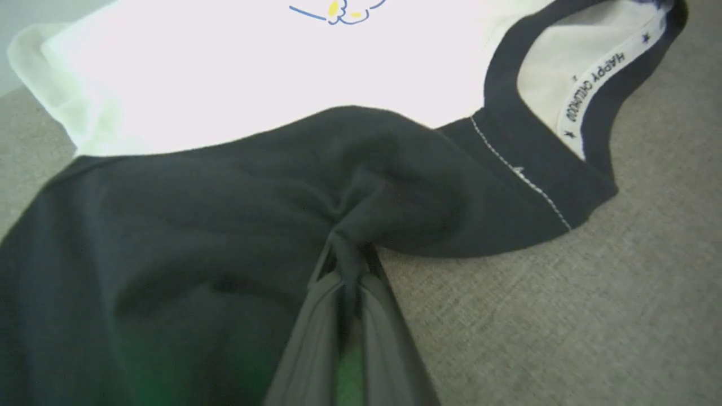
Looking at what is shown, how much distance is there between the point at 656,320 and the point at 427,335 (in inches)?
3.26

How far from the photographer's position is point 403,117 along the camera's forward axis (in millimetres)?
115

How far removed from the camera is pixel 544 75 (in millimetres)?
128

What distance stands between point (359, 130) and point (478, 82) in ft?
0.196

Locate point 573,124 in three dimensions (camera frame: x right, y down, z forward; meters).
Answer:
(0.094, -0.031, 0.119)

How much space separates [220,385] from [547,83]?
17.7 centimetres

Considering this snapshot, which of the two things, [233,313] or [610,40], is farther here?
[610,40]

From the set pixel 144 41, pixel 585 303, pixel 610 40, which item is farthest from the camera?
pixel 144 41

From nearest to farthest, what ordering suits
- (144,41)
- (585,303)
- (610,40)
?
(585,303) → (610,40) → (144,41)

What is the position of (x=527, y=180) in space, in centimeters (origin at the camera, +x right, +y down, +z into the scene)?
(6.3, -0.6, 10.3)

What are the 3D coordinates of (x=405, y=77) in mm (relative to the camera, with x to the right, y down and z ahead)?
(22, -56, 131)

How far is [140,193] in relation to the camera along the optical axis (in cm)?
11.0

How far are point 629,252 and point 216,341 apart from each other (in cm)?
15.1

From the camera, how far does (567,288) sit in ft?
0.309

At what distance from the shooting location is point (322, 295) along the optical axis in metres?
0.072

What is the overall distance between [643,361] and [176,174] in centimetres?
18.3

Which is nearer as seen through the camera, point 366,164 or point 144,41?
point 366,164

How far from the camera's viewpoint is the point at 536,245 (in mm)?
101

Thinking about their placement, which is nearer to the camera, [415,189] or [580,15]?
[415,189]

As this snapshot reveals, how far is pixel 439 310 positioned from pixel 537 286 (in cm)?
3.6

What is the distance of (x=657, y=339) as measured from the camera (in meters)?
0.089

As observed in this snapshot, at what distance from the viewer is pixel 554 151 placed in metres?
0.105

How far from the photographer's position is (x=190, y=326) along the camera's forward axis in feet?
0.295
